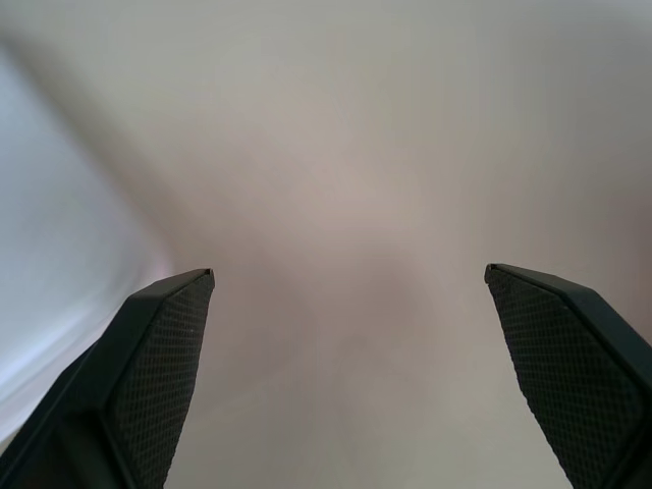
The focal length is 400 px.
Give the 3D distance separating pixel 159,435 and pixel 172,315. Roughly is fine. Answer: 0.02 metres
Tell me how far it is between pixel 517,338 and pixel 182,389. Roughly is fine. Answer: 0.07 metres
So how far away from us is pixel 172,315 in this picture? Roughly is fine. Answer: 0.07 metres
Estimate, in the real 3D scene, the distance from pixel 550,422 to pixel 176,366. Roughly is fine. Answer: 0.07 metres
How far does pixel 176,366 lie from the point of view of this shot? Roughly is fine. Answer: 0.08 metres
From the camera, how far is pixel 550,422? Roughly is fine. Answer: 0.07 metres
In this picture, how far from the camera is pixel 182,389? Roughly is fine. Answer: 0.08 metres
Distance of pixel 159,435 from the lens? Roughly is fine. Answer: 0.07 metres
